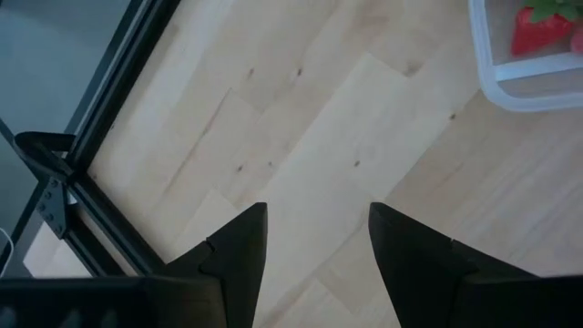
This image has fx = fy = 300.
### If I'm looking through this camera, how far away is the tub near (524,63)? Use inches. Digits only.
8.5

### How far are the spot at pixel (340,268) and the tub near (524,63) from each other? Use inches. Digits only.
8.6

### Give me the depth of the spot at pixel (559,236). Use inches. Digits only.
8.3

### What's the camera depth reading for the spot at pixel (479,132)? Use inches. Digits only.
9.0

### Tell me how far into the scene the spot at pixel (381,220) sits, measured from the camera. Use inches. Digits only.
3.7

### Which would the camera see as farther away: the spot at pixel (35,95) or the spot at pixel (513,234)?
spot at pixel (35,95)

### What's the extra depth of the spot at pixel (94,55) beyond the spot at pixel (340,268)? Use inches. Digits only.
50.0

